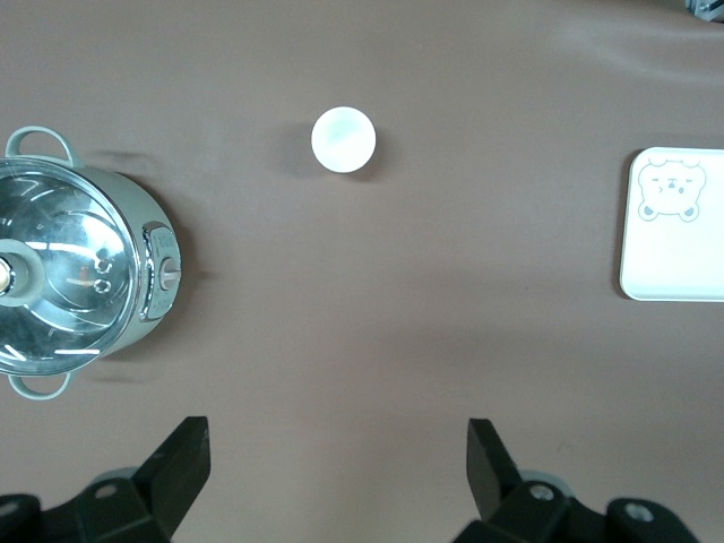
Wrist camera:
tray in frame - yes
